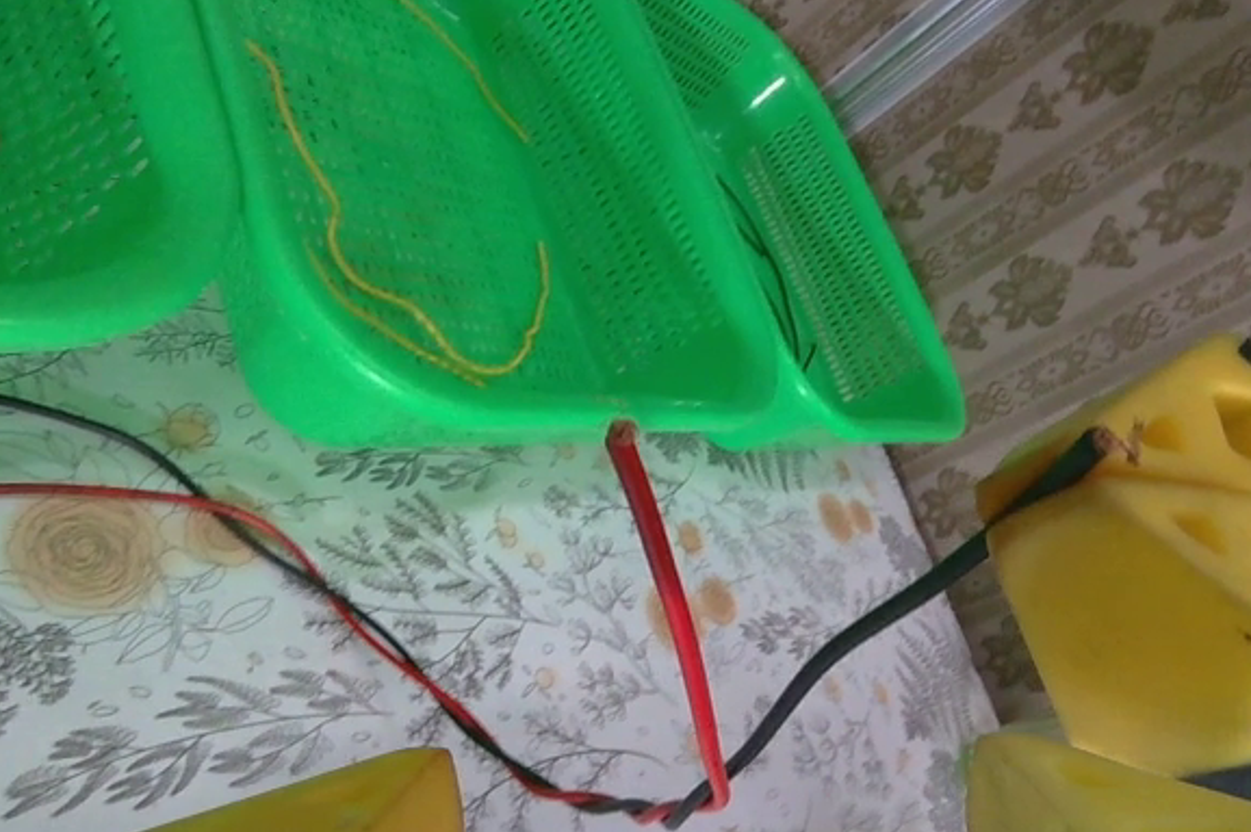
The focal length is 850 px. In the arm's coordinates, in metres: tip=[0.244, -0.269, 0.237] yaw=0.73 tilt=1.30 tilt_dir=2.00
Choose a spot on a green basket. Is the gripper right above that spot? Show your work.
Green basket: at (115, 157)
Where the gripper would land: below the image
Offset right in the image ~ -0.096 m
Offset up in the image ~ 0.187 m
Image right, in the arm's axes = (cos(yaw), sin(yaw)) = (cos(0.73), sin(0.73)) = (0.745, 0.667)
Image up, in the arm's axes = (-sin(yaw), cos(yaw)) = (-0.667, 0.745)
Move = offset right * image right + offset up * image up = -0.096 * (0.745, 0.667) + 0.187 * (-0.667, 0.745) = (-0.196, 0.075) m
Goal = tip + move = (0.244, -0.269) + (-0.196, 0.075) = (0.048, -0.194) m
Length of the move = sqrt((-0.196)**2 + 0.075**2) = 0.210 m
Lined up (within 0.02 m)? 0.210 >= 0.02, so no
